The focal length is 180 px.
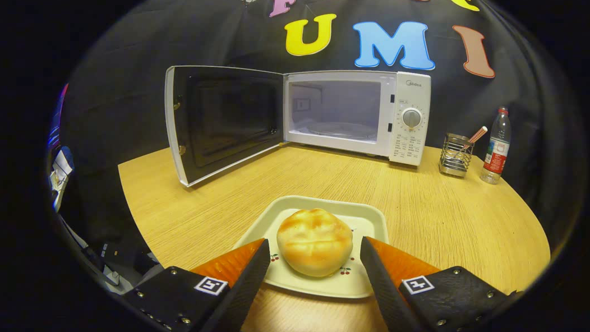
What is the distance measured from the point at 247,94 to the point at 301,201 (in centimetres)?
28.1

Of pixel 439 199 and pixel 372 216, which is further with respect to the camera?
pixel 439 199

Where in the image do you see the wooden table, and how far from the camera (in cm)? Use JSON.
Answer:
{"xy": [447, 212], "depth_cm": 21.4}

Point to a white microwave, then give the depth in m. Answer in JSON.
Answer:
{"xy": [357, 114], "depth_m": 0.553}

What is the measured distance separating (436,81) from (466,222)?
23.66 inches

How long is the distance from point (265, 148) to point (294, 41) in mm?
730

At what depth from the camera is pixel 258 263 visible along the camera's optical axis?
0.109 m

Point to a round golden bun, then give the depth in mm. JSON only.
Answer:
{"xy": [315, 242], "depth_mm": 137}

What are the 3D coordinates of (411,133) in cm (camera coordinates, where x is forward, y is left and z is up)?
(33.3, -24.9, 8.2)

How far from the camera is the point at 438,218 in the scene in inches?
8.07

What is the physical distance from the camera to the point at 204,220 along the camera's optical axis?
23.5 cm

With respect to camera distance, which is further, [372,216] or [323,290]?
[372,216]

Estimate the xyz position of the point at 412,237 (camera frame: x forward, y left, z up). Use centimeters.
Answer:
(18.6, -15.0, -10.8)

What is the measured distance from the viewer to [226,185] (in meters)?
0.334

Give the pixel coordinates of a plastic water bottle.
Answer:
[496, 145]

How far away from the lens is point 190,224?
22.4 cm

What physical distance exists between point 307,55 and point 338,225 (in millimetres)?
890

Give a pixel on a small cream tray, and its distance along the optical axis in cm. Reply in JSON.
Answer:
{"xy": [365, 220], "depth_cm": 21.9}

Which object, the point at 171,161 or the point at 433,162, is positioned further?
the point at 171,161

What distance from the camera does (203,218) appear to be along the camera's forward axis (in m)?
0.240

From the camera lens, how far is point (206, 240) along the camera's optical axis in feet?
0.647

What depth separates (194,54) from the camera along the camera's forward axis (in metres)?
0.759
